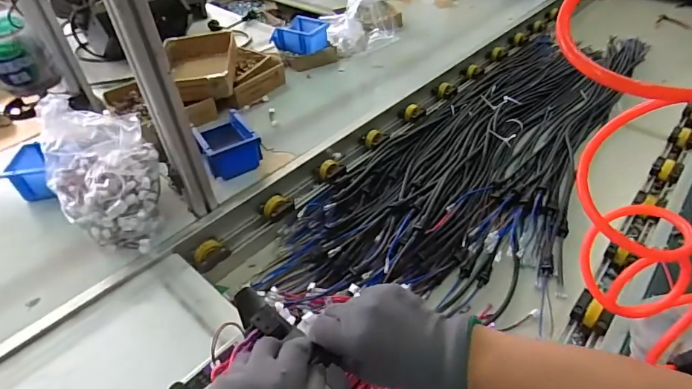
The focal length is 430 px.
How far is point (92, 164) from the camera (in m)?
0.62
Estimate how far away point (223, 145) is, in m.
0.83
